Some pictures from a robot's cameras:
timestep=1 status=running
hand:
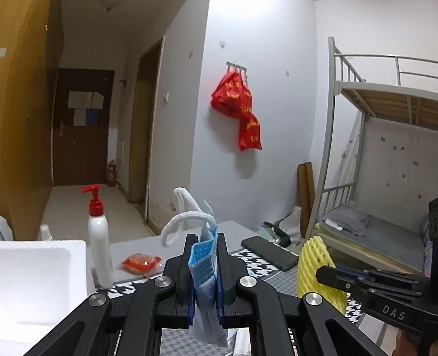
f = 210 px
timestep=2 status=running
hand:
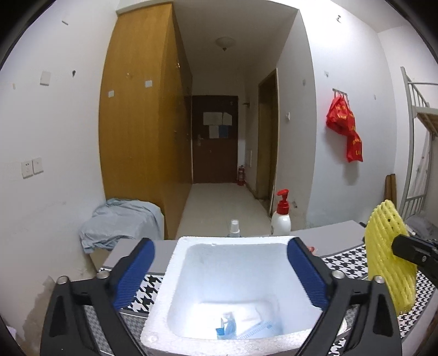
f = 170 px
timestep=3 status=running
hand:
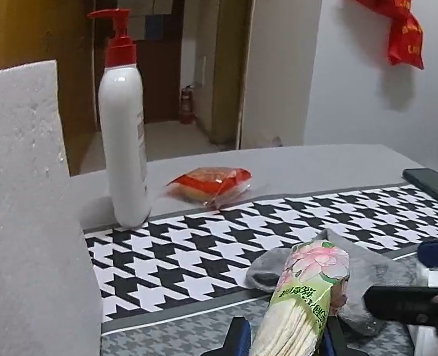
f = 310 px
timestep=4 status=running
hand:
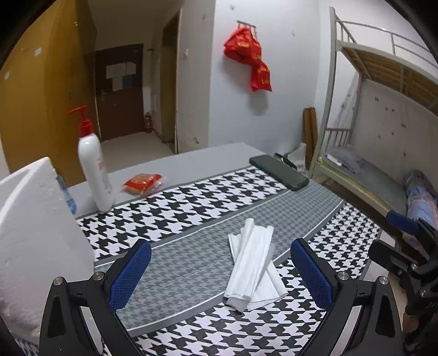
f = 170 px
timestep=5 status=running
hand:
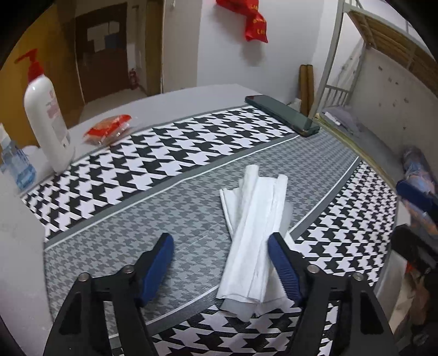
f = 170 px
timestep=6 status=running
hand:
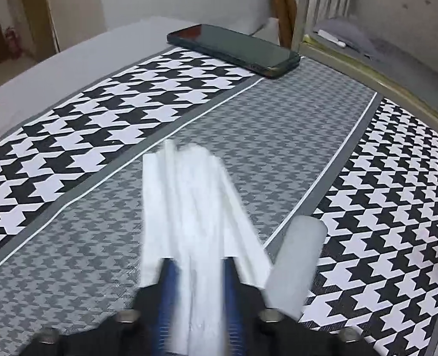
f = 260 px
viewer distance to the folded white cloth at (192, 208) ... 0.14 m
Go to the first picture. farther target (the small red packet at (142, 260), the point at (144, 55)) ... the point at (144, 55)
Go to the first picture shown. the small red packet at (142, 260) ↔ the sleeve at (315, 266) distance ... 0.35 m
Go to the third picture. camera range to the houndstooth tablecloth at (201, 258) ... 0.24 m
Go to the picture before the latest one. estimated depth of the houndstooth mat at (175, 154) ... 0.20 m
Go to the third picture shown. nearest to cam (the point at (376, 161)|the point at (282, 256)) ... the point at (282, 256)
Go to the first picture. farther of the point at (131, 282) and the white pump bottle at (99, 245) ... the point at (131, 282)
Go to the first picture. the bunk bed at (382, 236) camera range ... 1.29 m
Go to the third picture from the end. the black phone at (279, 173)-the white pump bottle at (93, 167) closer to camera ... the white pump bottle
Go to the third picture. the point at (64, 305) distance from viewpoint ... 0.12 m
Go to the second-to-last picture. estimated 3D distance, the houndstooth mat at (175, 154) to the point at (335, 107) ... 1.63 m
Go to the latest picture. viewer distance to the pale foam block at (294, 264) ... 0.13 m
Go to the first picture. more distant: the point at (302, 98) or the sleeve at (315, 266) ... the point at (302, 98)
